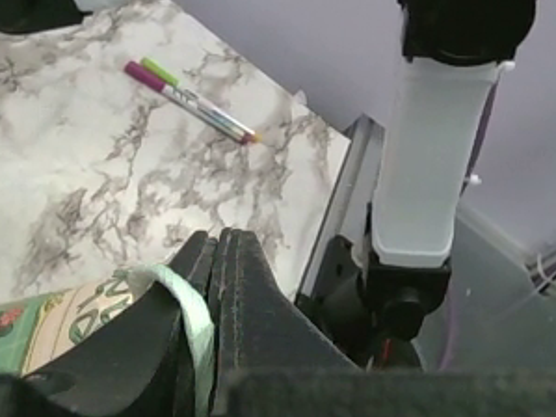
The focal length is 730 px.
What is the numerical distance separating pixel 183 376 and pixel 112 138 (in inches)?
22.72

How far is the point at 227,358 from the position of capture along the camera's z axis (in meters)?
0.083

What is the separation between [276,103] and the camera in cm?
80.5

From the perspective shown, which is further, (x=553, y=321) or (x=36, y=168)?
(x=553, y=321)

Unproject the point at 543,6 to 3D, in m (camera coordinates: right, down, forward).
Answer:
(0.269, -0.204, 0.730)

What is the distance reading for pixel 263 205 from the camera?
0.704 meters

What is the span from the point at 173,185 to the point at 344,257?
0.596 ft

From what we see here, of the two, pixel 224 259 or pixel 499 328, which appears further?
pixel 499 328

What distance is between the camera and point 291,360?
82 mm

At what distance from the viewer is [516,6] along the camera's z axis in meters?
0.367

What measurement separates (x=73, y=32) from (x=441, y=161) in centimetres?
38.6

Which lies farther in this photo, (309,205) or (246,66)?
(246,66)

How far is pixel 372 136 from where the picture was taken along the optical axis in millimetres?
875

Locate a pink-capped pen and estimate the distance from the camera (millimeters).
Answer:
[147, 77], 695 millimeters

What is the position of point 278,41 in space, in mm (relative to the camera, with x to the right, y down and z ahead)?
(0, -194, 840)

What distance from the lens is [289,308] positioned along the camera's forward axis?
10.2 centimetres

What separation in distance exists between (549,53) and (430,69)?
1.335ft

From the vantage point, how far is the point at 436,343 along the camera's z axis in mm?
742
